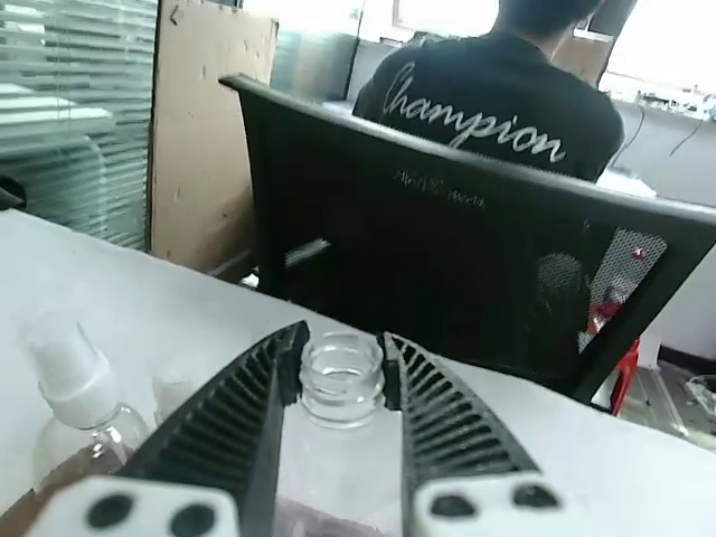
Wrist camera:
Q: Which object lies further away from the lens, point (341, 415) or point (411, 106)?
A: point (411, 106)
Q: How far into the scene is the capped bottle located at (71, 375), counting from the camera? (in metres)
A: 0.174 m
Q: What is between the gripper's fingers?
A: The top of a clear bottle
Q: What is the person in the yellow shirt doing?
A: The shirt is black, not yellow; they're facing away
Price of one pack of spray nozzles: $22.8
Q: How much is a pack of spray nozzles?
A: A pack of spray nozzles costs $22.8.
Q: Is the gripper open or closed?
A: Partly open, around an object
Q: Measured from the camera, is point (233, 62) farther than point (114, 305)? Return a boolean.
A: true
